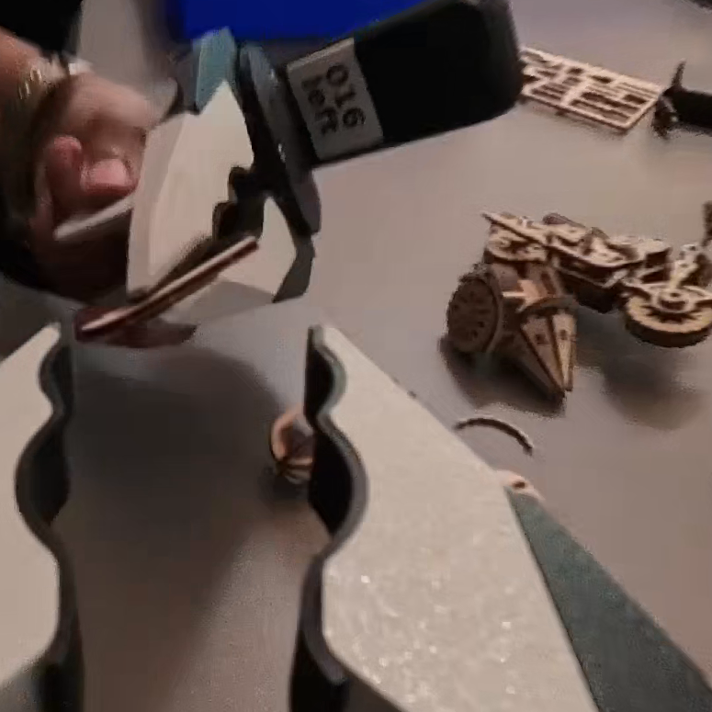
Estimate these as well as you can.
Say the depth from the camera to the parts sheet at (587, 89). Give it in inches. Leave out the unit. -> 24.2
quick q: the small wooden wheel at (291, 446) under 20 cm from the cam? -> No.
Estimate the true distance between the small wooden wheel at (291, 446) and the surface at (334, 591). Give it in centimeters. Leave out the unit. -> 21.4
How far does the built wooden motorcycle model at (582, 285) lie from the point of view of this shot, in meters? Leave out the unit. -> 0.393
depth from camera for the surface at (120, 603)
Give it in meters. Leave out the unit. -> 0.247
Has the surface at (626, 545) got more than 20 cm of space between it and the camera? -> Yes.
